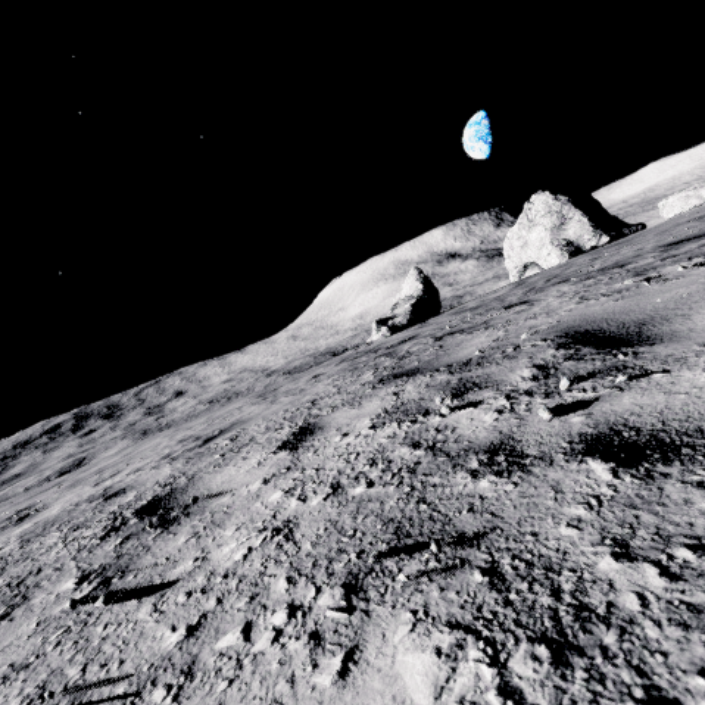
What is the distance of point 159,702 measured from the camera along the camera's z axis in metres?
1.04

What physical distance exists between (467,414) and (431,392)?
28.5 inches

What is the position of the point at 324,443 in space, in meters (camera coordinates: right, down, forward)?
(-0.17, 0.55, 2.77)

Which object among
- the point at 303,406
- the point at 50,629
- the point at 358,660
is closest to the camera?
the point at 358,660

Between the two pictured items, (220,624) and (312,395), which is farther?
(312,395)

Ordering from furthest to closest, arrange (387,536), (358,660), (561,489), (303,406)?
(303,406) → (387,536) → (561,489) → (358,660)

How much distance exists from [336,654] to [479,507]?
0.55 meters

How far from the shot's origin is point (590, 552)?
3.13 feet

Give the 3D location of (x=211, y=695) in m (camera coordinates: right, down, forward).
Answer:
(-0.31, 0.74, 0.99)

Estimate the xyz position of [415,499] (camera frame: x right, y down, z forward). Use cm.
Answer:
(20, 48, 152)

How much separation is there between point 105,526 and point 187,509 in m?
0.84

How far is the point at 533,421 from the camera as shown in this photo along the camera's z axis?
5.75 ft

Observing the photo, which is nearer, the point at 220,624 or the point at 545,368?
the point at 220,624

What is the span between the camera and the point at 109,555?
233cm

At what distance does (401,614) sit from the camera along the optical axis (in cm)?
100

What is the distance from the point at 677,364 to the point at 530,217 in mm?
33961

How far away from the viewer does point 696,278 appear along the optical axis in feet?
9.78

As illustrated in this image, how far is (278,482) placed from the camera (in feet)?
7.82

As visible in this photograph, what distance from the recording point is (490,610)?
0.91 meters

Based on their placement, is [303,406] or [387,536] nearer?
[387,536]

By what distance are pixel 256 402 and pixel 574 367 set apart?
7270 millimetres

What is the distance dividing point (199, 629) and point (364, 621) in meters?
0.55

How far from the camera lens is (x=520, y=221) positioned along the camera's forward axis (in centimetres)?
3286
